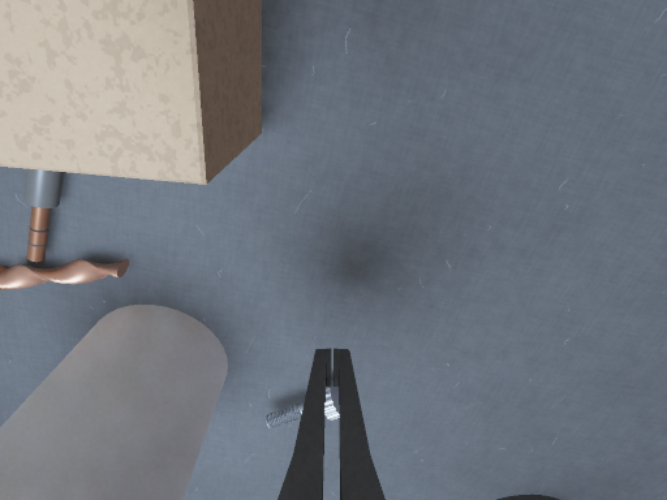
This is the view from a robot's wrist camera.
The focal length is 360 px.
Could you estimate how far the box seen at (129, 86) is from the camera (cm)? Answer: Looks like 6.9 centimeters.
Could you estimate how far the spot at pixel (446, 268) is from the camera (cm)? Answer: Looks like 16.7 centimeters.
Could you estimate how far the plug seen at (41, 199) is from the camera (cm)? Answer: Looks like 14.1 centimeters.
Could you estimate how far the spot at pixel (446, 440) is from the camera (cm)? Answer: Looks like 22.4 centimeters.
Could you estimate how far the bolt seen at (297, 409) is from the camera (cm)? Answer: Looks like 19.5 centimeters.
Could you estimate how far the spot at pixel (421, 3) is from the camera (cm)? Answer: Looks like 12.0 centimeters.
